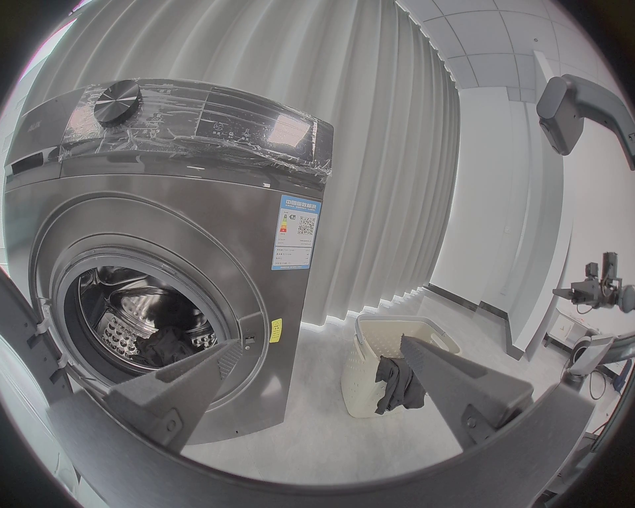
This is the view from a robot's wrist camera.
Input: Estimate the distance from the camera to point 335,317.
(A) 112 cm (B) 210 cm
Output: A
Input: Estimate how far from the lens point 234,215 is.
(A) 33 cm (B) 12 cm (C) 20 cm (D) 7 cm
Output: C
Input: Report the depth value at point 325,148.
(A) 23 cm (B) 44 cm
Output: A
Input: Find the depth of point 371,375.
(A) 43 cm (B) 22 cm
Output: A
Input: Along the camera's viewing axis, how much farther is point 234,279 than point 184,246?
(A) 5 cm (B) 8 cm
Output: A
